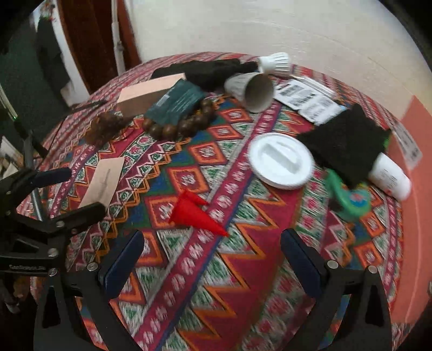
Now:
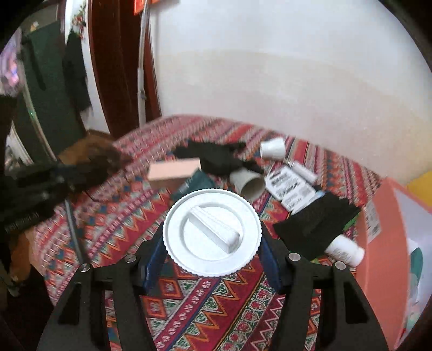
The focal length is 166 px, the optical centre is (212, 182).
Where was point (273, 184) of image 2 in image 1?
[283, 94]
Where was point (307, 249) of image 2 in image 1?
[353, 166]
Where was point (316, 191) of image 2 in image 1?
[338, 104]
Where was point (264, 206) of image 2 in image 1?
[277, 116]
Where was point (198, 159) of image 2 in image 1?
[181, 74]
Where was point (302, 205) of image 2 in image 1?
[326, 117]
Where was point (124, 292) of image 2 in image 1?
on the gripper
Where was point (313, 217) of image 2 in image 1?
[347, 127]
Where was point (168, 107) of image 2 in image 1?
[149, 56]
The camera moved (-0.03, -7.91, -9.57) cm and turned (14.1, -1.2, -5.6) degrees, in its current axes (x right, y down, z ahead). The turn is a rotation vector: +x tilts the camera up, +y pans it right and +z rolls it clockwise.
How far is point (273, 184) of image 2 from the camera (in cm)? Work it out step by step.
Same point in image 1: (283, 94)
Lens distortion: too large to triangulate
Estimated depth ≈ 35.5 cm
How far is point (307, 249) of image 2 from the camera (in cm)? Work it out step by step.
Same point in image 1: (353, 166)
Lens distortion: too large to triangulate
Estimated depth ≈ 22.0 cm
